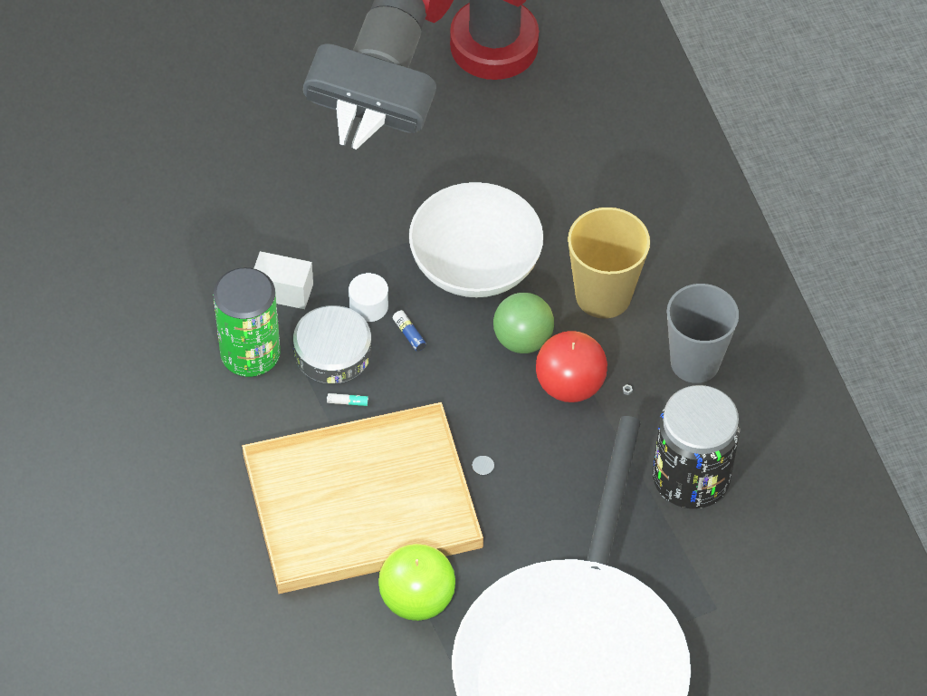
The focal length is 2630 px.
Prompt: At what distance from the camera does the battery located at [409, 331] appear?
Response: Somewhere near 2.90 m.

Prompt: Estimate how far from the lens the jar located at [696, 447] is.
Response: Maybe 2.69 m.

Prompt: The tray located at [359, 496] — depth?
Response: I'd say 2.79 m.

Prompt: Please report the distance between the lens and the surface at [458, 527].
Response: The surface at [458, 527] sits about 2.77 m away.

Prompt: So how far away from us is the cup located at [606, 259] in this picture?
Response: 2.94 m.

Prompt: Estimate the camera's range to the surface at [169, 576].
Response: Looks like 2.74 m.

